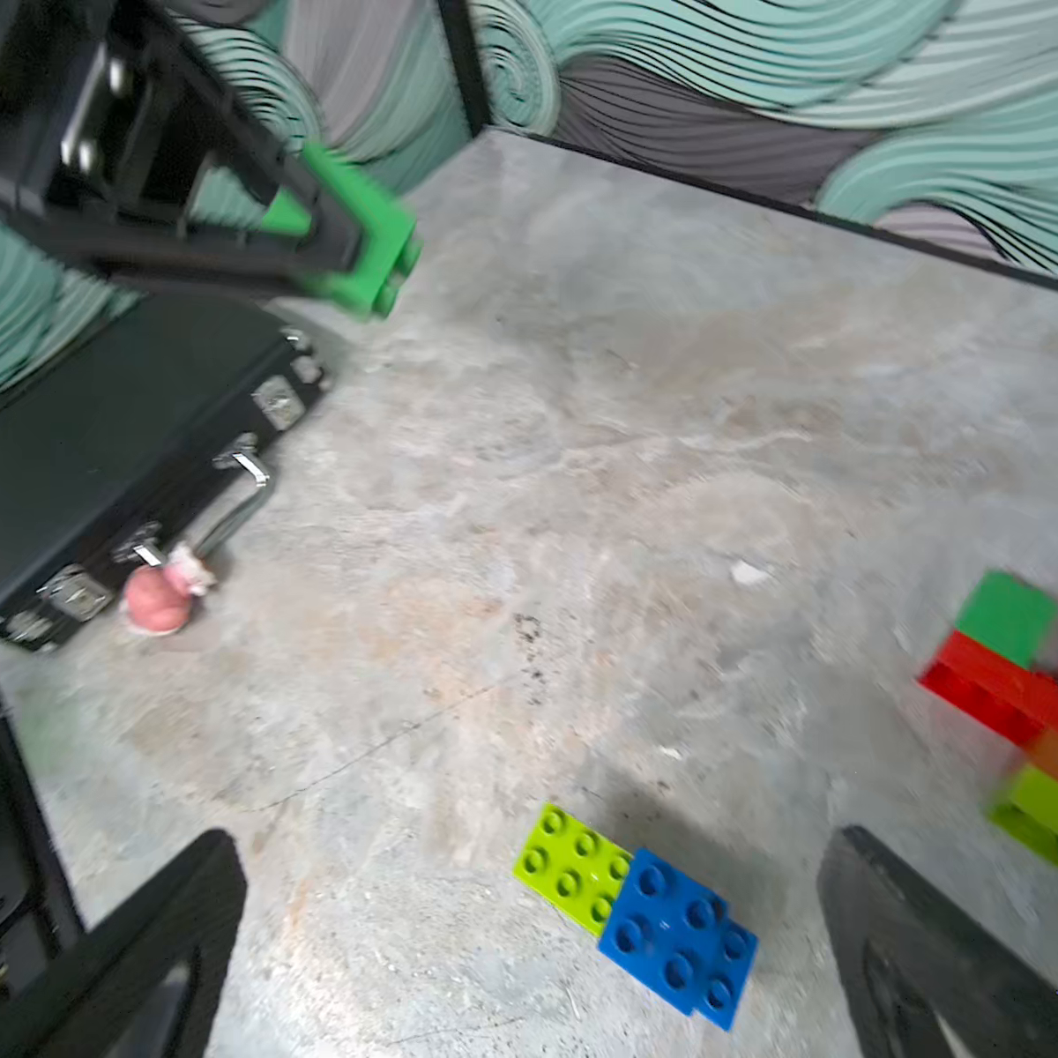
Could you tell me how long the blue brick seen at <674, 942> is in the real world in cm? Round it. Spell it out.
Five centimetres
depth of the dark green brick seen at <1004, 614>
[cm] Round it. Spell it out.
Thirty centimetres
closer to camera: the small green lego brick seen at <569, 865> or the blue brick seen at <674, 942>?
The blue brick
